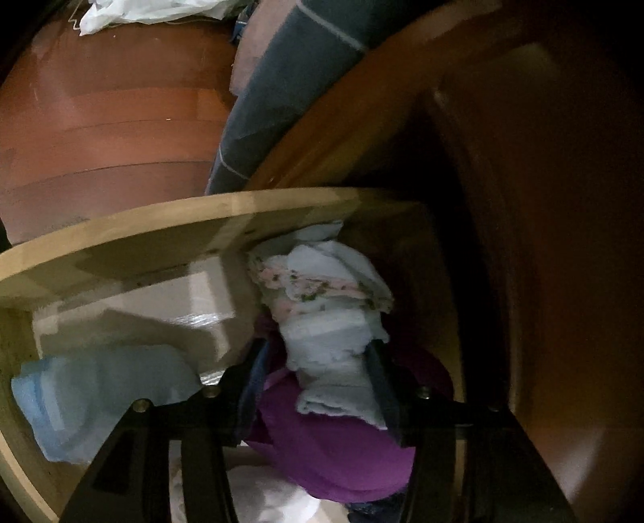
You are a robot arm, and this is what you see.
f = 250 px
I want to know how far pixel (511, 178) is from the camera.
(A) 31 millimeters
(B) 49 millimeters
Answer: B
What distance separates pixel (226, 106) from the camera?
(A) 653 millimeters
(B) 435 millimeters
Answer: B
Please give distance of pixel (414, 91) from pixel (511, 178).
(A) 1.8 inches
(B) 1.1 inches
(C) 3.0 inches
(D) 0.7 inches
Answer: A
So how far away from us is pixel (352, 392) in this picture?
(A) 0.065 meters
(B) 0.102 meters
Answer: B
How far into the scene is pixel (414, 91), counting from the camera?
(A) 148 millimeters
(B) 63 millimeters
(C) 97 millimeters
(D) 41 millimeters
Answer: B
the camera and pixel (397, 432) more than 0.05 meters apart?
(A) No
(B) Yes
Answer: B
